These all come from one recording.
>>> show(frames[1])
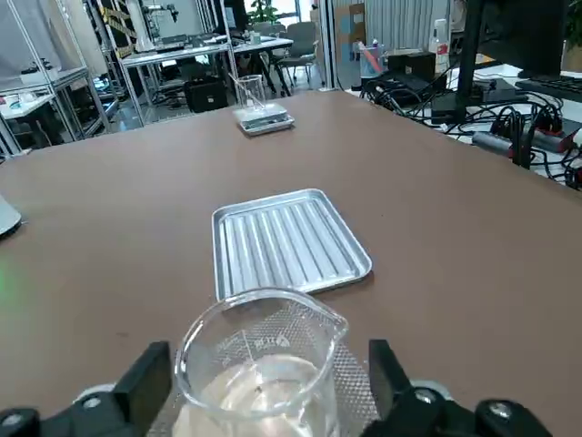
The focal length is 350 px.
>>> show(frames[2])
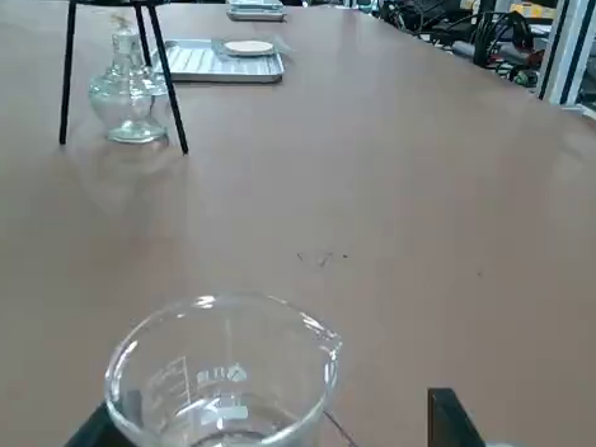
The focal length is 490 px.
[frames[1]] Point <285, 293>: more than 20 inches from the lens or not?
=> no
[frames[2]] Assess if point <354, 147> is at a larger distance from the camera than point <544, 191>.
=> yes
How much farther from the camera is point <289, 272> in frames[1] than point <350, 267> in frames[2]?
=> 6 inches
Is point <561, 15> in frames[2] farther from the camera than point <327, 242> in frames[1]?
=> yes
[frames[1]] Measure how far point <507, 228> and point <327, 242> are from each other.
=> roughly 10 inches
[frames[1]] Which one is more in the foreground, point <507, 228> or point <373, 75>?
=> point <507, 228>
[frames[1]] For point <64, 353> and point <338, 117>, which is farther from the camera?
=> point <338, 117>
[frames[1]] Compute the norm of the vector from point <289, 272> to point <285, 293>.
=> roughly 5 inches
